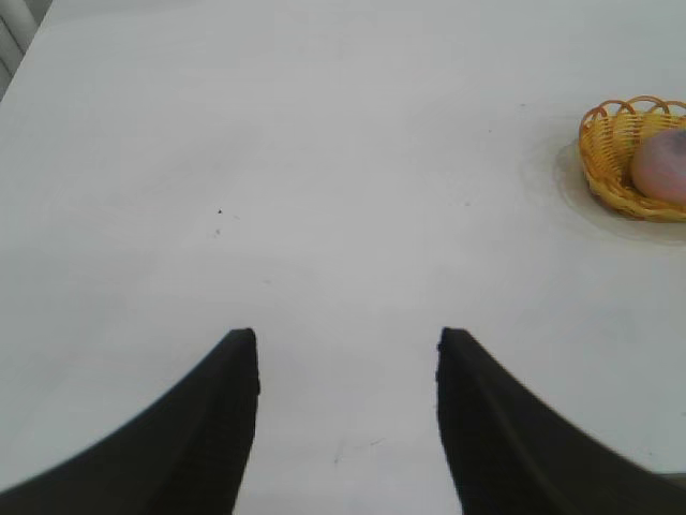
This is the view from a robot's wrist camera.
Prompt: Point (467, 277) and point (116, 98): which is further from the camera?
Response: point (116, 98)

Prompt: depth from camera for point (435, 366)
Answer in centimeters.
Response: ~34.8 cm

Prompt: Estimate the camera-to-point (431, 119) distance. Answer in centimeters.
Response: ~48.3 cm

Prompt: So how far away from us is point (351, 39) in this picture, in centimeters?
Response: ~54.5 cm

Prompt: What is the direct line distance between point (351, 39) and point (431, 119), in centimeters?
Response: ~13.1 cm

